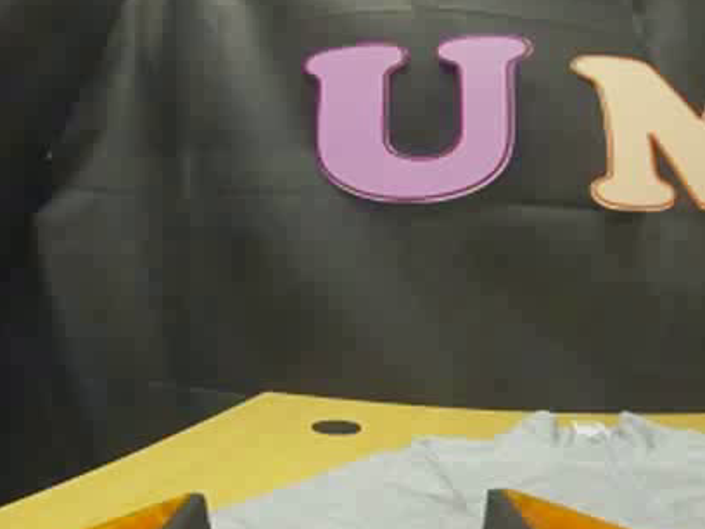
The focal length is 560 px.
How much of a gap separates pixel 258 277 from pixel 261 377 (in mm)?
161

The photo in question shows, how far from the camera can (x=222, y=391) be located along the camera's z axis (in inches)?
29.82

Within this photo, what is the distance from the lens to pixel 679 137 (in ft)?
2.188

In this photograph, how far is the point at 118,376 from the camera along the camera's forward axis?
0.757 metres

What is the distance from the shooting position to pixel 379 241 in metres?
0.747

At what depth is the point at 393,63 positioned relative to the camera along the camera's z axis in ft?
2.483

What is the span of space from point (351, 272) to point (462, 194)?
7.51 inches

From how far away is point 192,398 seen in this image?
2.480 feet

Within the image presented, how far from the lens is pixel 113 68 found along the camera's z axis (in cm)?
81.0

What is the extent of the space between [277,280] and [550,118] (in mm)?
460

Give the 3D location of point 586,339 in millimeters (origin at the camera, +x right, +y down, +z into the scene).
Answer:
(313, 111, 684)

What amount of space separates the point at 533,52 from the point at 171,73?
558mm

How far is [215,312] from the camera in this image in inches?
30.24

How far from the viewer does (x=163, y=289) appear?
0.773 meters

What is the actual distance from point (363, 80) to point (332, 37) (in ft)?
0.345

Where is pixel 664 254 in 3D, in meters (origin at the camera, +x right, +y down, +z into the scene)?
(0.425, -0.021, 0.670)

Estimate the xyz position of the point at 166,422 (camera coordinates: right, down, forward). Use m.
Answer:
(-0.276, 0.262, 0.752)

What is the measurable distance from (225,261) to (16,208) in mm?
328
